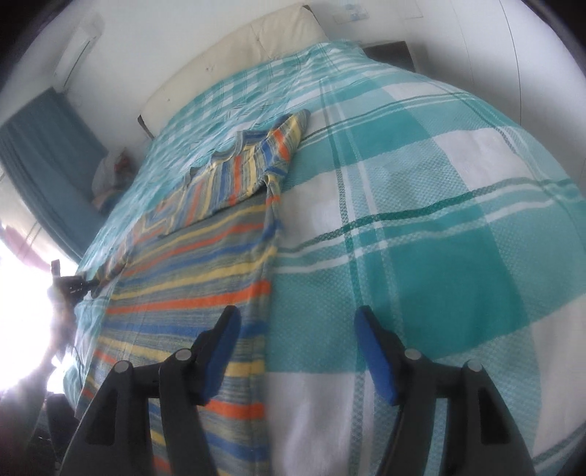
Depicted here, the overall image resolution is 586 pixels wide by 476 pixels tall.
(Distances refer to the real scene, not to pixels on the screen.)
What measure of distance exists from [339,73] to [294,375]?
2.234 ft

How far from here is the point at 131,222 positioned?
559 millimetres

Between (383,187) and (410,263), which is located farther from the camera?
(383,187)

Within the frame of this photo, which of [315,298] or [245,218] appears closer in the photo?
[315,298]

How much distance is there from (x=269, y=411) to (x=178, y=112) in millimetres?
1892

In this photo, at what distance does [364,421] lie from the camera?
0.088 m

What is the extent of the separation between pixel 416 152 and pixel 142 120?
2.263 meters

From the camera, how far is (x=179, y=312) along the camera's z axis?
19.2 centimetres

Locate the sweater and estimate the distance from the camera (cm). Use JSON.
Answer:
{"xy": [205, 278], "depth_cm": 20.5}

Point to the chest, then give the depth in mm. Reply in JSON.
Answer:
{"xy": [242, 172], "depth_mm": 307}

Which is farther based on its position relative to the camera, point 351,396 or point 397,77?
point 397,77

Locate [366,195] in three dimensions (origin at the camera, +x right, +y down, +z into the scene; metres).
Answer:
(0.057, -0.045, 0.173)

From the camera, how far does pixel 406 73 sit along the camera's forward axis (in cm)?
28.8

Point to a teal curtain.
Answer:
(44, 154)

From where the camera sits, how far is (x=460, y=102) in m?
0.176

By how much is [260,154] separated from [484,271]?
0.309m

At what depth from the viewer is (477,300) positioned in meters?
0.092

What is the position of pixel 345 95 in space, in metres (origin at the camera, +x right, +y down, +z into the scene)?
(0.083, -0.265, 0.310)

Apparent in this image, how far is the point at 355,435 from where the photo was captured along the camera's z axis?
0.085 m

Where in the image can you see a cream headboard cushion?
(234, 48)

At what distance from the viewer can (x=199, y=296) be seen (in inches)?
7.57
